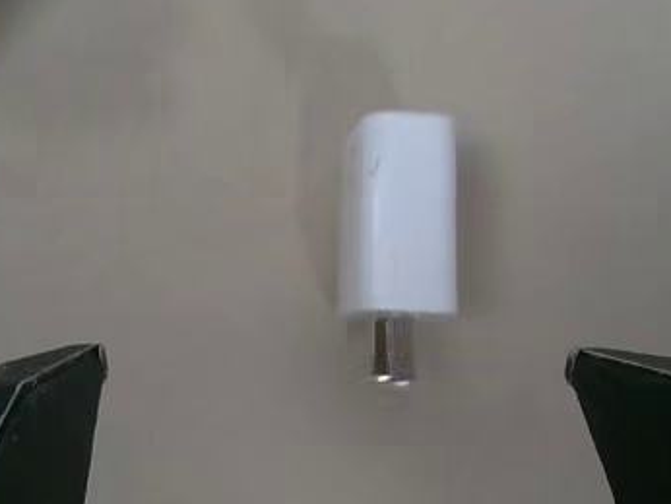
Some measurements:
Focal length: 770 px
1. What's the depth of the spot at pixel (86, 59) in this frame? Measure in centimetres. Roughly is fine.
roughly 21 centimetres
2. Which one is more in the foreground, the spot at pixel (639, 363) or the spot at pixel (383, 126)?
the spot at pixel (639, 363)
3. Tell me the distance between the spot at pixel (639, 363) and the spot at pixel (346, 214). Measure in centimetres. Roughly is fine.
roughly 12 centimetres
4. In this picture, how far from the camera is the spot at pixel (276, 20)? Measure in centimetres. Roughly is fine.
roughly 22 centimetres
5. Can you tell how far the spot at pixel (346, 214) is from the camera? Measure in centimetres. Roughly is fine.
roughly 20 centimetres
6. At what distance from the camera does the spot at pixel (415, 61) appear? Measure in centimetres. Roughly is fine.
roughly 22 centimetres
